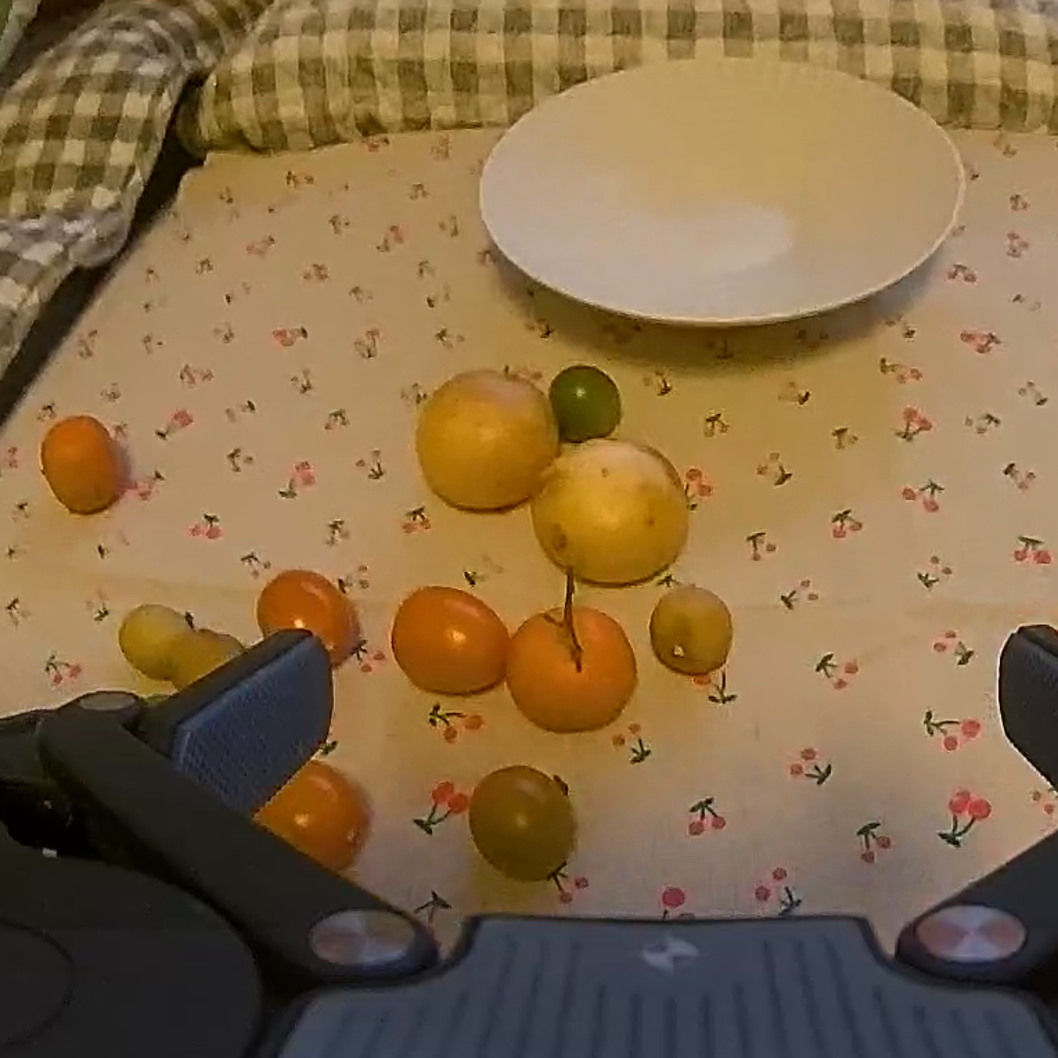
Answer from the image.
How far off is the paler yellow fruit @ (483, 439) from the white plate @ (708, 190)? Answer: 7.9 inches
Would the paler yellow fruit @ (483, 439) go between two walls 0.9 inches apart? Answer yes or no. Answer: no
